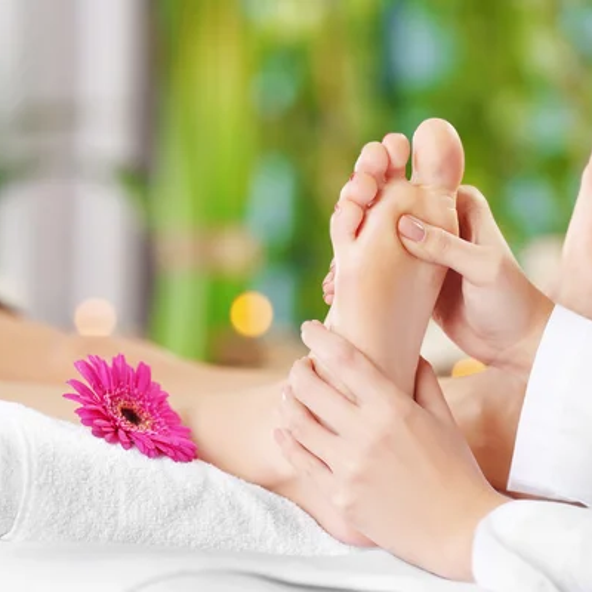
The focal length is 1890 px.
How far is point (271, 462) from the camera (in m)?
1.028
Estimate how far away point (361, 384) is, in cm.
97.1
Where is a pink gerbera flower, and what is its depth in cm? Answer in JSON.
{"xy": [129, 409], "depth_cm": 102.5}
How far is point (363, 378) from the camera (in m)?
0.973
